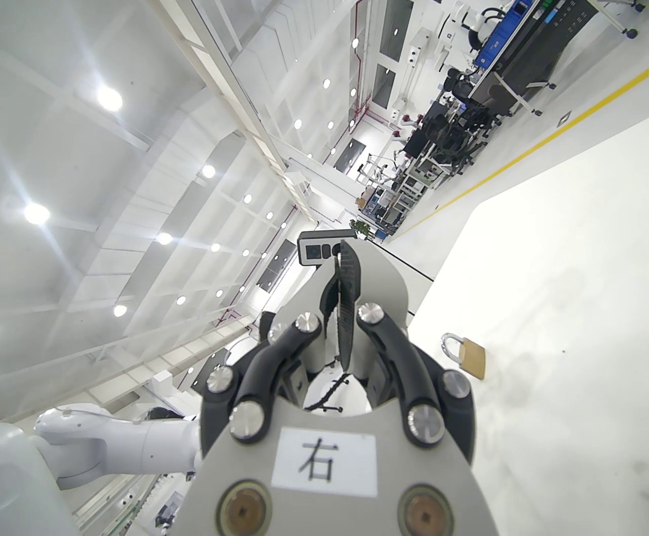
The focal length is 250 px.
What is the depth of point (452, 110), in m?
4.156
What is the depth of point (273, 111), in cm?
422.2
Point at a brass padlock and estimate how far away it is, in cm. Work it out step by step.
Pixel: (472, 358)
Opposite edges: (458, 364), (472, 341)
Span in the image = sqrt((472 - 458)**2 + (364 - 341)**2) = 27 px
Physical span ~ 3.6 cm
Distance from the camera = focal length * physical span / span in the image = 250 * 3.6 / 27 = 33.3 cm
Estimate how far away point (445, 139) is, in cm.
426.7
